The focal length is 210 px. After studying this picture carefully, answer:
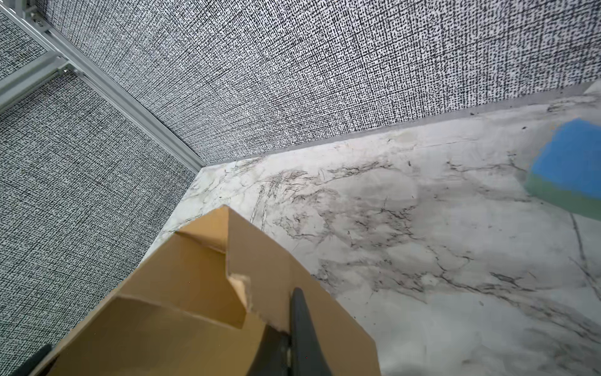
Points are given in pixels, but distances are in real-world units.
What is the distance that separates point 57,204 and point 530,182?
2.647 feet

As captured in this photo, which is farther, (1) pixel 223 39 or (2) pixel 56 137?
(2) pixel 56 137

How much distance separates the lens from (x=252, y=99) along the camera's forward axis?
437 mm

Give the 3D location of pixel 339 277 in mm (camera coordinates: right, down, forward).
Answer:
(45, 96, 248)

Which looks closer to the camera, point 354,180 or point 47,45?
point 354,180

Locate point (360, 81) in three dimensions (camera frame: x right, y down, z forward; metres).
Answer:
(0.094, -0.159, 0.334)

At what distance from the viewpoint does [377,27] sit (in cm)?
27.4

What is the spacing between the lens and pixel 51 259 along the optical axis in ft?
1.485

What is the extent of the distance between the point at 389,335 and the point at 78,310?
0.685m

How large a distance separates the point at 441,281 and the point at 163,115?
698mm

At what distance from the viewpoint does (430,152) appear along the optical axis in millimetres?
277

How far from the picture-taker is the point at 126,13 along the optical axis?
0.362 meters

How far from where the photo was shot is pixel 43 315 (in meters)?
0.441

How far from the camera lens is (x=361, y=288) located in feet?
0.755

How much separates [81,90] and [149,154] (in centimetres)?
20.2

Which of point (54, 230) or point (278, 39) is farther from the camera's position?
point (54, 230)

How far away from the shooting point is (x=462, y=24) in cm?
24.7

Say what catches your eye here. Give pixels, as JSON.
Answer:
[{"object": "blue sponge", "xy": [572, 163]}]
